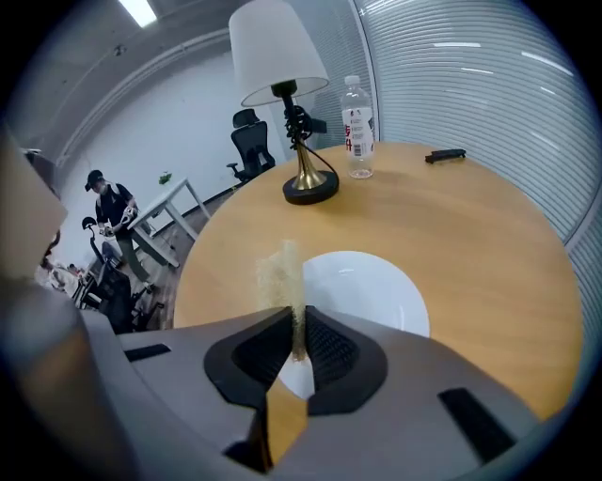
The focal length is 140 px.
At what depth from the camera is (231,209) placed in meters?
0.378

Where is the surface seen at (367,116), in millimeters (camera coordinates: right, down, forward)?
(132, -245, 218)

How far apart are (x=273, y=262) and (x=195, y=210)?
3.833 meters

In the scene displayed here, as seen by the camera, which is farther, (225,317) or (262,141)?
(262,141)

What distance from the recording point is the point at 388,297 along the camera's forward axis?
0.403 ft

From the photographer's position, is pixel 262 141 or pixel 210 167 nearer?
pixel 262 141

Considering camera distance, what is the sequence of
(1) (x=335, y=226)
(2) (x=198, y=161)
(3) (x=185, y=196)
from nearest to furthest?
1. (1) (x=335, y=226)
2. (2) (x=198, y=161)
3. (3) (x=185, y=196)

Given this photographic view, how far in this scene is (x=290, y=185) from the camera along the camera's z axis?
1.055ft

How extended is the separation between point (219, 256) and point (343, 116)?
14.98 inches

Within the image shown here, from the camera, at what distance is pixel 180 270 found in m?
1.528

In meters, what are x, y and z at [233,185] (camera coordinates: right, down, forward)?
(-1.585, -1.242, 3.011)

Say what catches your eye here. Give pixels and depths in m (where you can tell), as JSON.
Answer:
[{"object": "person", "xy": [114, 211]}, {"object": "plate", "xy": [372, 287], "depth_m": 0.137}, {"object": "sponge", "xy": [280, 279], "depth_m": 0.114}, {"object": "water bottle", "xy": [357, 127]}]

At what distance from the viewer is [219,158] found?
2503 millimetres

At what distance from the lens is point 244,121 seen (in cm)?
138.6

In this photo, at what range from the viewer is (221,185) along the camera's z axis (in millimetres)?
2875

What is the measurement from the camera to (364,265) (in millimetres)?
155

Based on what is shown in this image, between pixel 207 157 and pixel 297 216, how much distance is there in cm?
329.4

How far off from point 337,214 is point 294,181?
0.135 metres
